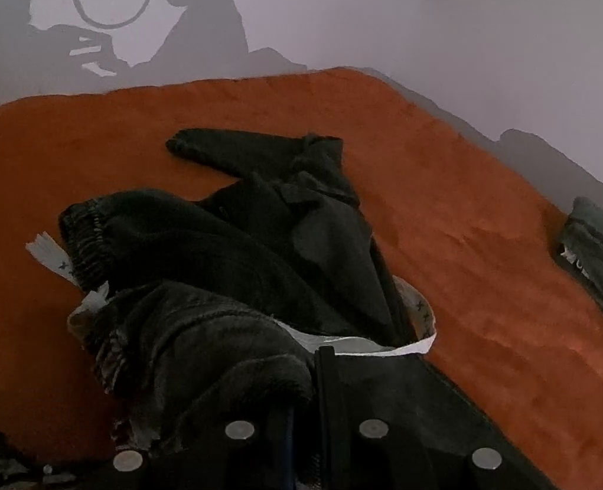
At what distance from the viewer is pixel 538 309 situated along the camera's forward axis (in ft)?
1.607

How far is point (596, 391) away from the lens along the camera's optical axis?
0.384 meters

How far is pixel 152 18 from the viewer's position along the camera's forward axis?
0.739m

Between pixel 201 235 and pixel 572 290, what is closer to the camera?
pixel 201 235

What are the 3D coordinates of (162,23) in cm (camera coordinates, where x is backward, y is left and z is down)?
(-77.0, 35.9, -57.9)

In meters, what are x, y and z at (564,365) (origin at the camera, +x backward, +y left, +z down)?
(-0.411, -0.387, 0.171)

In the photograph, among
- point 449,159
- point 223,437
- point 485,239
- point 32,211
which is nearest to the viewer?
point 223,437

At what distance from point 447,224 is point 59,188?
0.638 m

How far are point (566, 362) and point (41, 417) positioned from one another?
65.1 cm

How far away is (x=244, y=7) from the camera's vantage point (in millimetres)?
882

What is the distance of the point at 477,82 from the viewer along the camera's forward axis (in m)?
1.107

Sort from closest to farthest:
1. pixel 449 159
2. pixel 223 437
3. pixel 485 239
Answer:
1. pixel 223 437
2. pixel 485 239
3. pixel 449 159

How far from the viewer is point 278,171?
0.574m

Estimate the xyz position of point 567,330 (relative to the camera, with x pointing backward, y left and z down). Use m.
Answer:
(-0.470, -0.436, 0.133)

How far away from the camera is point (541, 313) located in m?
0.484

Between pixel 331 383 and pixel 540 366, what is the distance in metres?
0.446

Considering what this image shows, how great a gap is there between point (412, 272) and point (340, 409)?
412 mm

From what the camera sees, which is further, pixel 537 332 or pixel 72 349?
pixel 537 332

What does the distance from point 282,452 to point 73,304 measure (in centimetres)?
34.7

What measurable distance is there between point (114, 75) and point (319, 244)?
77.5 cm

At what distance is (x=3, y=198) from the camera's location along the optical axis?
412 millimetres

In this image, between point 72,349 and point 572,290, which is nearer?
point 72,349

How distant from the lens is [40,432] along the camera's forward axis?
22.2 cm
